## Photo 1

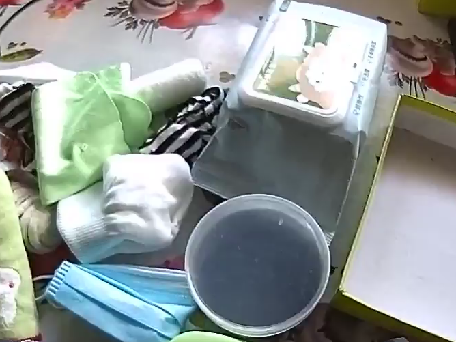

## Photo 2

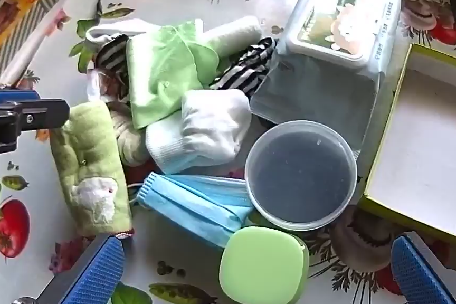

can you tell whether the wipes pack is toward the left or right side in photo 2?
right

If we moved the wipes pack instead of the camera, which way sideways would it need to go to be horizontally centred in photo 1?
left

